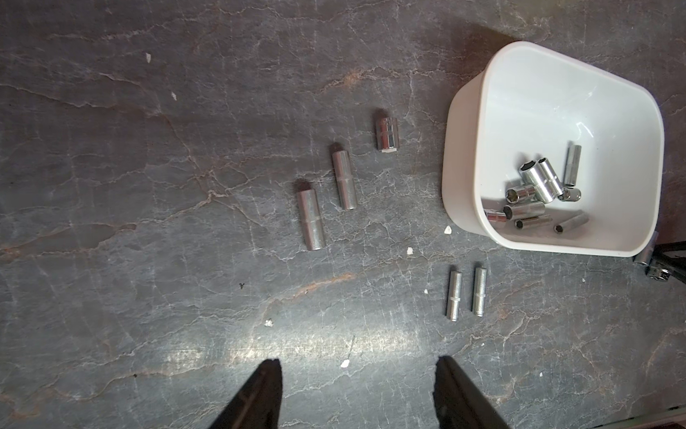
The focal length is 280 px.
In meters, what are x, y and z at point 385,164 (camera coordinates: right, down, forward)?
(0.041, -0.045, 0.263)

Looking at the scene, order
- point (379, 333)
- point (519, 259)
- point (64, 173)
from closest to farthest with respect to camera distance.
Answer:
point (64, 173)
point (379, 333)
point (519, 259)

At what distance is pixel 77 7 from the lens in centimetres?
19.8

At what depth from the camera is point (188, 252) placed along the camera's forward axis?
0.22 meters

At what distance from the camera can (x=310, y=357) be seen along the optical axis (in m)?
0.25

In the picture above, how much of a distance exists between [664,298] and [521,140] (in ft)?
1.17

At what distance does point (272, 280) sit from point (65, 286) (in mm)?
137

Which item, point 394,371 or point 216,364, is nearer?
point 216,364

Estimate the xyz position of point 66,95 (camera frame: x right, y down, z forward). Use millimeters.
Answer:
(-187, -76, 198)

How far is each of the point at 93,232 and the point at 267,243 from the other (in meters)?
0.12

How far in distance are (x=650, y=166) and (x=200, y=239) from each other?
45.7 cm

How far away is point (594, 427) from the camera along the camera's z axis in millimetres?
356

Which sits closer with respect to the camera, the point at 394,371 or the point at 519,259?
the point at 394,371

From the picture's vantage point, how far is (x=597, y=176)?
32.8cm

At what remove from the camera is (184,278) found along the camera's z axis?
0.717ft

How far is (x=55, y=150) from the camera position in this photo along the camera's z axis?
0.20 metres

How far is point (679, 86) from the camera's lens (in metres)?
0.39

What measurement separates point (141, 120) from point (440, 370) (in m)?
0.24

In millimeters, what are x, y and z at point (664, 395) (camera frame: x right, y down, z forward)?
(494, 259, 395)

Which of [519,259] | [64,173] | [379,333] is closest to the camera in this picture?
[64,173]

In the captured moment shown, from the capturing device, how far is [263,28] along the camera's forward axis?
23.0cm

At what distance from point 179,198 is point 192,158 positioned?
0.03 m

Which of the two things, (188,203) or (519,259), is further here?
(519,259)
